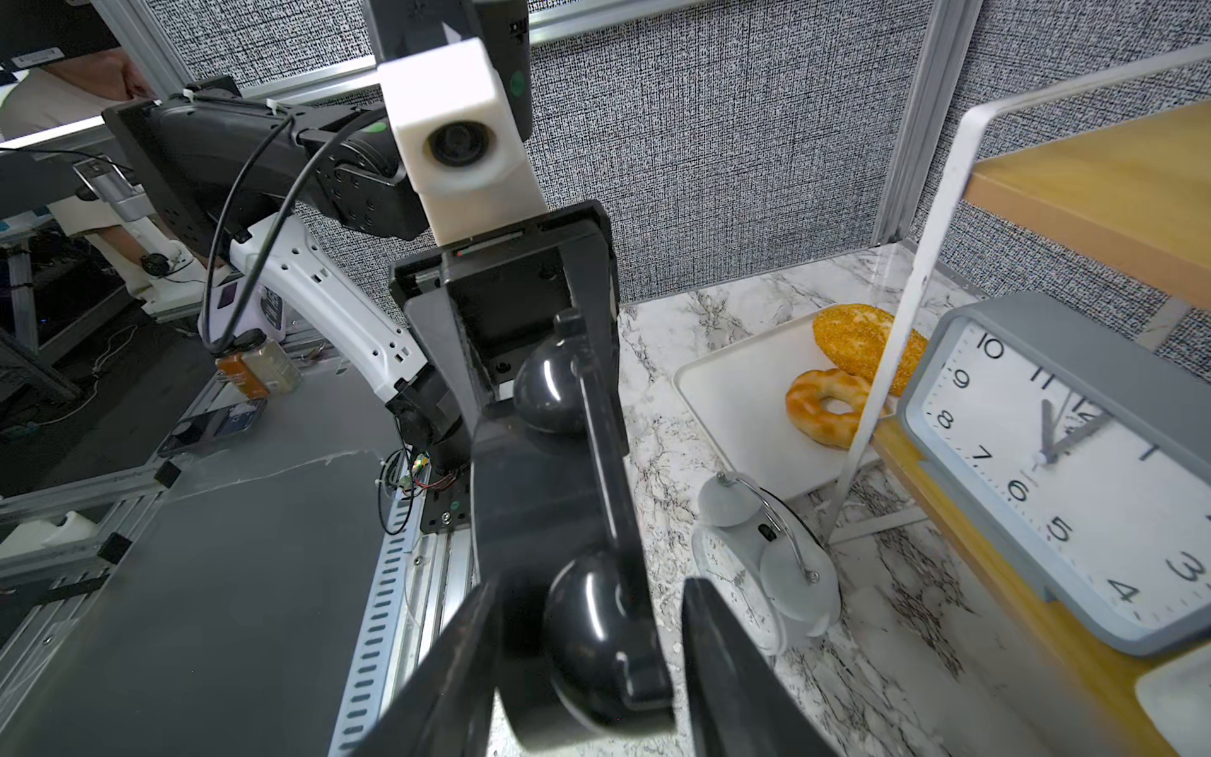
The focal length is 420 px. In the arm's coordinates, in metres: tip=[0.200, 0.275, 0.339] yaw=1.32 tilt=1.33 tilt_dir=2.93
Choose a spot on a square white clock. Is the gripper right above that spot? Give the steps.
Square white clock: at (1057, 427)
Spot straight below the gripper: (593, 608)
Gap right in the image: about 0.217 m
Gap up in the image: about 0.103 m
Image right, in the arm's axes = (cos(yaw), sin(yaw)) = (cos(1.32), sin(1.32)) = (0.248, 0.969)
Image up, in the arm's axes = (-sin(yaw), cos(yaw)) = (-0.969, 0.248)
Move = gap right * image right + gap up * image up = 0.217 * (0.248, 0.969) + 0.103 * (-0.969, 0.248) = (-0.046, 0.236) m
New position = tip + move = (0.200, 0.275) + (-0.046, 0.236) = (0.154, 0.511) m
Distance to move = sqrt((-0.046)^2 + 0.236^2) = 0.240 m
Lined up (within 0.02 m)? 0.240 >= 0.02, so no
